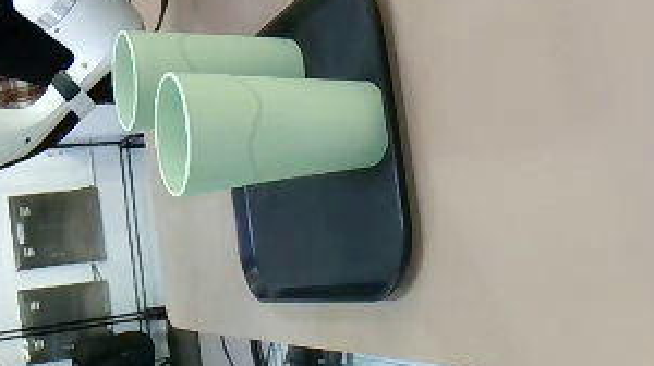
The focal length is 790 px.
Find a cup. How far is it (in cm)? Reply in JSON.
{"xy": [227, 133], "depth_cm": 51.3}
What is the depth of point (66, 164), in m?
4.441
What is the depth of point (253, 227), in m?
0.847
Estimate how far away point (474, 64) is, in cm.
47.0
